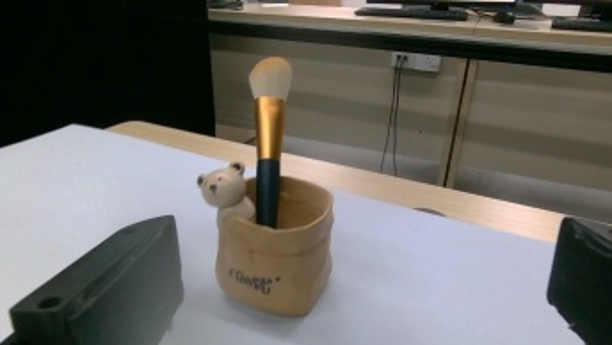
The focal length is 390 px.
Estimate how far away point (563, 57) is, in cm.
91.4
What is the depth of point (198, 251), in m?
0.33
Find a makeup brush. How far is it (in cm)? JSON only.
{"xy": [271, 72], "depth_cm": 27.8}
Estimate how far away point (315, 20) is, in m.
1.26
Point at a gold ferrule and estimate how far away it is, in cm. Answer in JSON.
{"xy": [269, 104], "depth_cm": 27.8}
